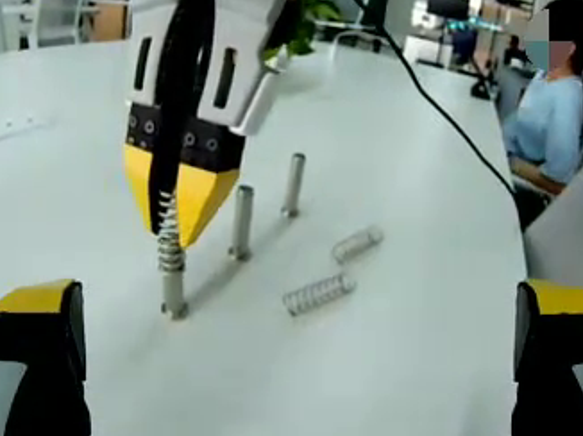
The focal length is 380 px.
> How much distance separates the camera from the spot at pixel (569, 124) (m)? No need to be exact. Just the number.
0.91
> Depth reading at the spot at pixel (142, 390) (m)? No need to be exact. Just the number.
0.18
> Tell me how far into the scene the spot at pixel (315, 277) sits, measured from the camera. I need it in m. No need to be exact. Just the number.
0.28
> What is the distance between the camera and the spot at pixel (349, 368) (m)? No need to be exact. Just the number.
0.21
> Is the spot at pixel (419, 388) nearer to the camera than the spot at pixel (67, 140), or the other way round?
spot at pixel (419, 388)
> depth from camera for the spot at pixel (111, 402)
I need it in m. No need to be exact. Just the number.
0.16
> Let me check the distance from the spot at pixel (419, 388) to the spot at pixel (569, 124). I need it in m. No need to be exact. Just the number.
1.10
